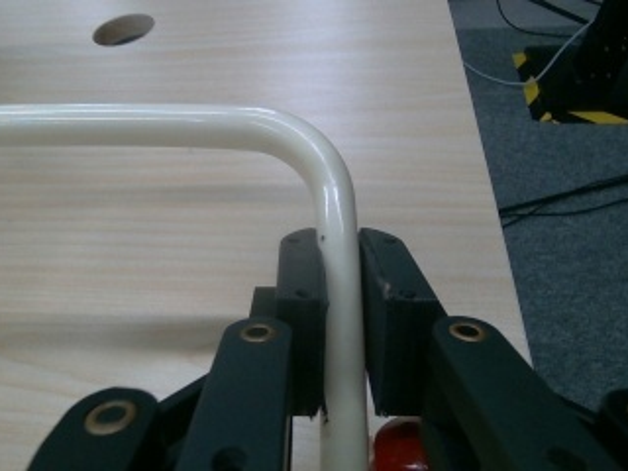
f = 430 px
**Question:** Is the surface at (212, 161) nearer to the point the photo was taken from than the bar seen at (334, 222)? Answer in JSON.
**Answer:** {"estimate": false}

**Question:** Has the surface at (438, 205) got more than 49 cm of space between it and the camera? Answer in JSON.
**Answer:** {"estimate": false}

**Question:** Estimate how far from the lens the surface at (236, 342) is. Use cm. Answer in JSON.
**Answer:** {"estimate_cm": 6.5}

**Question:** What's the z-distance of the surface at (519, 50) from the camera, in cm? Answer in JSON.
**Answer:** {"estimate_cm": 137.1}

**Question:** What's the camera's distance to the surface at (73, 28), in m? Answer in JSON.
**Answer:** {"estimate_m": 0.343}

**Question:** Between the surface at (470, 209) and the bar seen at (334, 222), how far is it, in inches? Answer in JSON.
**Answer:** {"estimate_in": 4.8}

